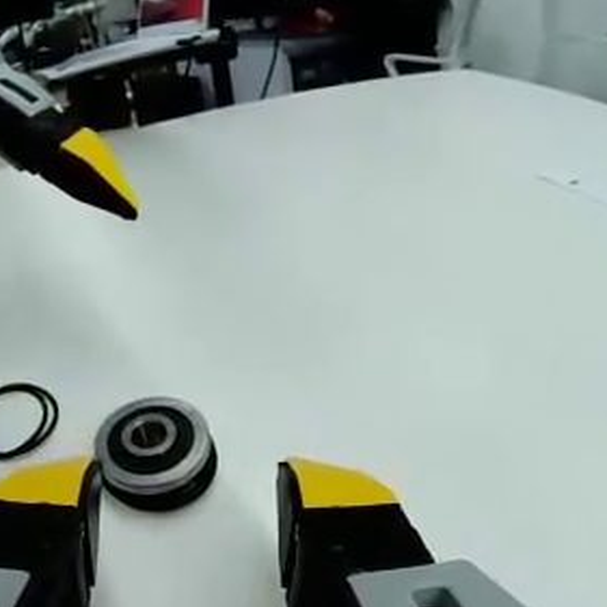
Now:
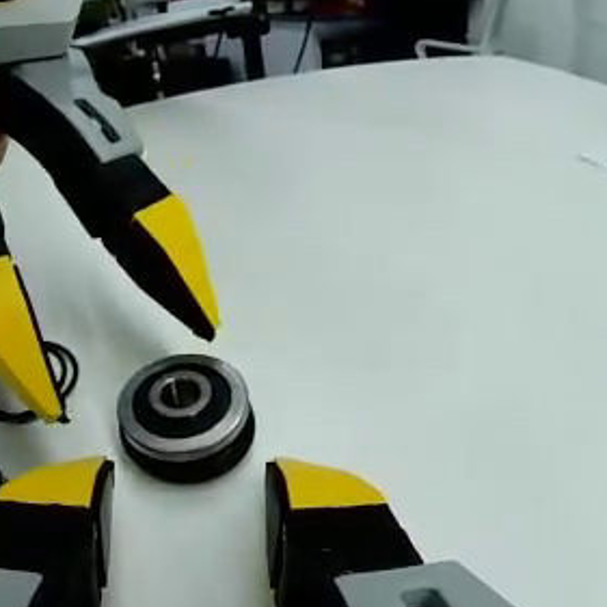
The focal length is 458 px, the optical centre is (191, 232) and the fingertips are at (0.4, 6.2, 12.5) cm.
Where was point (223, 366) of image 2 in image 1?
[186, 406]
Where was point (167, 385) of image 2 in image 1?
[136, 428]
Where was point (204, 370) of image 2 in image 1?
[169, 412]
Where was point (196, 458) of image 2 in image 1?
[164, 491]
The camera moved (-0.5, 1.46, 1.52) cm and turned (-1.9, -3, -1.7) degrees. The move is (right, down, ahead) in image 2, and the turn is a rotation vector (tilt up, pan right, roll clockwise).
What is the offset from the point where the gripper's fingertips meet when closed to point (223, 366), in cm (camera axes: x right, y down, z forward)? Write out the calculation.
In image 1: (186, 406)
Lens distortion: too large to triangulate
Depth ≈ 14.7 cm
Right of the camera = (x - centre x) * depth / focal length = (223 - 191) * 14.7 / 458 = 1.0 cm
Down from the camera = (y - centre y) * depth / focal length = (366 - 232) * 14.7 / 458 = 4.3 cm
Offset = (right, down, depth) - fingertips = (1.0, 4.3, 14.7) - (0.4, 6.2, 12.5) = (0.6, -1.9, 2.2) cm
Between the fingers? no
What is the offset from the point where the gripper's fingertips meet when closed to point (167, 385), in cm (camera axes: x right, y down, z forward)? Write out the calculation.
In image 1: (136, 428)
Lens distortion: too large to triangulate
Depth ≈ 14.0 cm
Right of the camera ≈ -0.8 cm
Down from the camera ≈ 4.9 cm
Offset = (right, down, depth) - fingertips = (-0.8, 4.9, 14.0) - (0.4, 6.2, 12.5) = (-1.2, -1.3, 1.5) cm
Between the fingers? maybe
